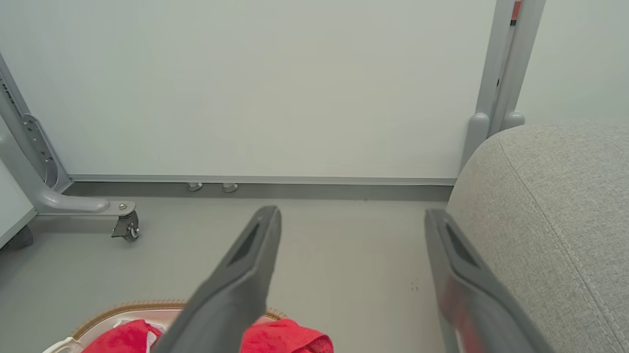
**Question:** Is the spot at <295, 198> less than 490mm from the camera? Return a boolean.
**Answer:** False

**Question:** Need depth of the spot at <197, 250> from the camera. [mm]
**Answer:** 839

**Question:** Tell me the distance from the camera to the spot at <571, 321>. [mm]
**Answer:** 246

**Question:** distance from the spot at <415, 186> to the spot at <384, 76> in mm?
**Answer:** 320

